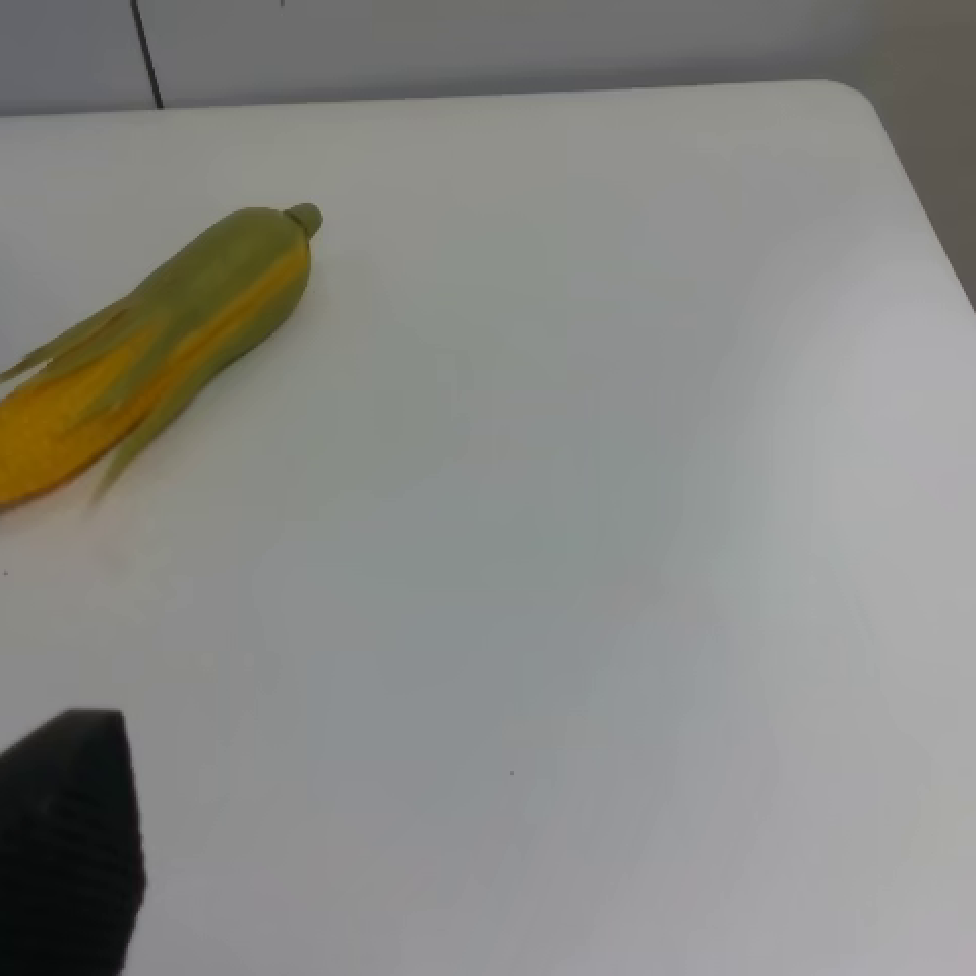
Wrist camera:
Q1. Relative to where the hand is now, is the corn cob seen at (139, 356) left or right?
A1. left

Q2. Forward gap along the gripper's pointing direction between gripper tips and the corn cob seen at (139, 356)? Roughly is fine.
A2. about 37 centimetres

